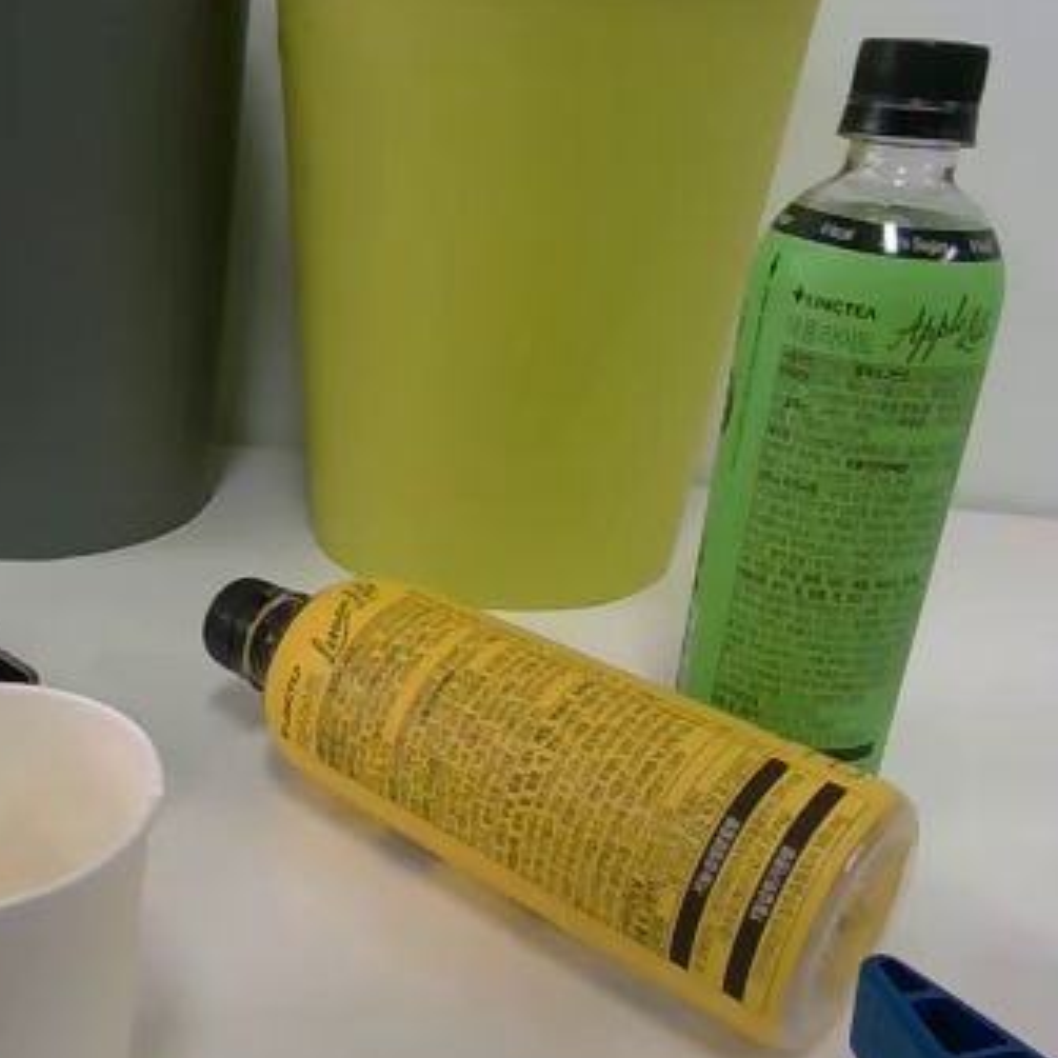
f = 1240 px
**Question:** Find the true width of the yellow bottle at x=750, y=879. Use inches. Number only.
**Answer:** 2.3

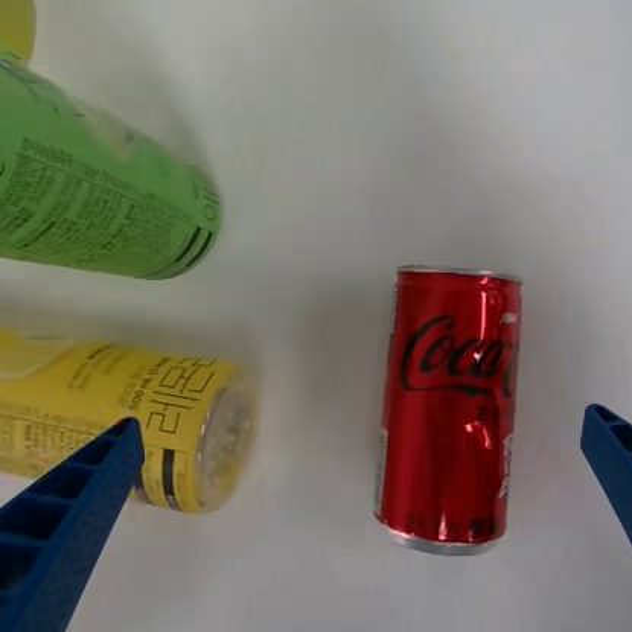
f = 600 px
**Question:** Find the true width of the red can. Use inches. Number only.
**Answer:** 1.9

